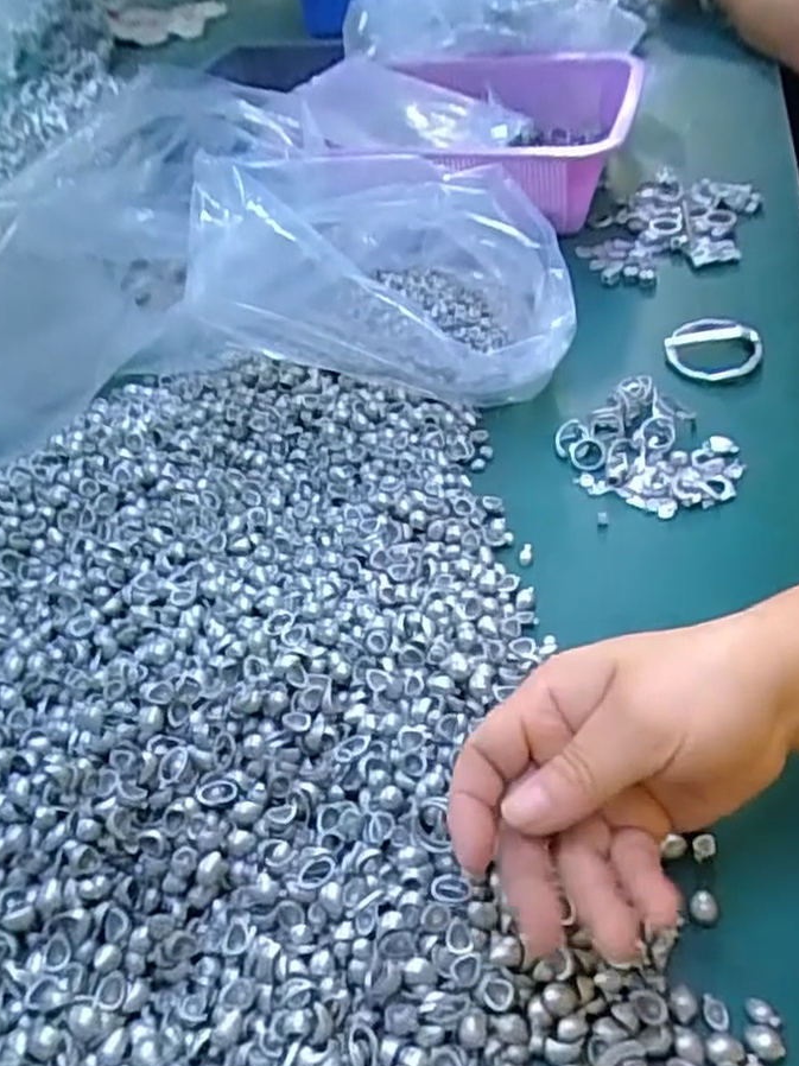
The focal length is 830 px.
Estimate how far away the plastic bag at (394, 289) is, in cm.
52.7
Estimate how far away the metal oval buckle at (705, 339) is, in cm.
53.2
